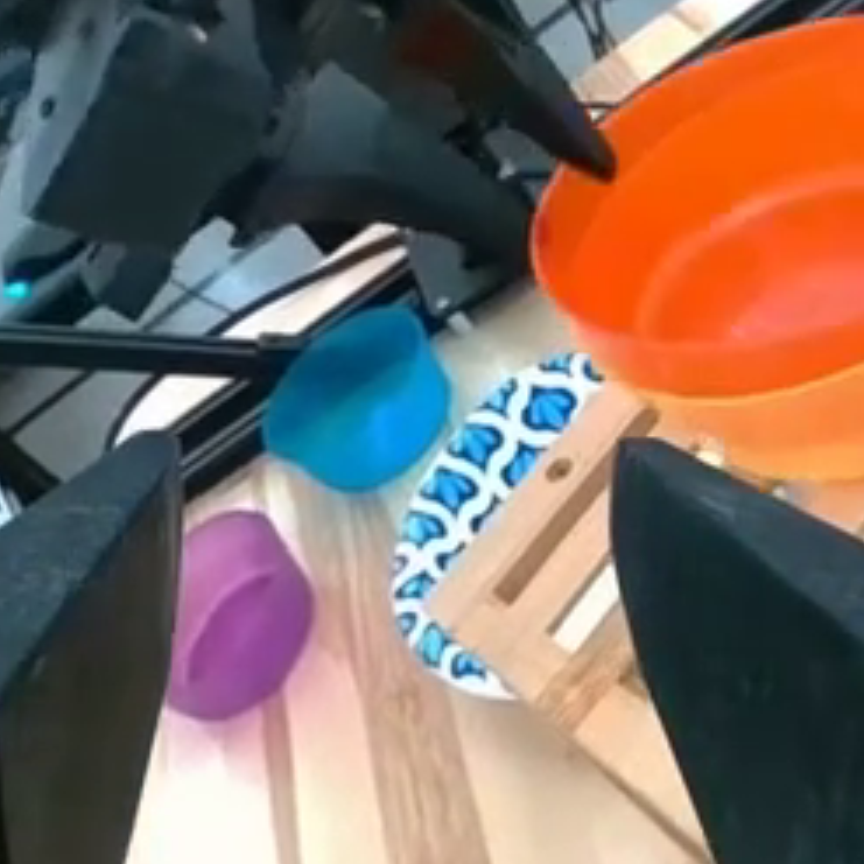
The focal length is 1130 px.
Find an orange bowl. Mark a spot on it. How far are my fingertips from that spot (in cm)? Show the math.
Where the fingertips would meet: at (404, 482), depth ≈ 10.9 cm
Orange bowl: at (827, 253), depth ≈ 29.1 cm
Ahead = object depth - fingertip depth = 29.1 - 10.9 = 18.2 cm
Right of the fingertips ≈ 12.7 cm
Down from the fingertips ≈ -2.8 cm
Distance = sqrt(ahead^2 + right^2 + down^2) = sqrt(18.2^2 + 12.7^2 + (-2.8)^2) = 22.4 cm
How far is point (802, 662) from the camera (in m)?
0.073
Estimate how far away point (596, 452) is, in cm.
32.7
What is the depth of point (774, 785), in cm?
7.7
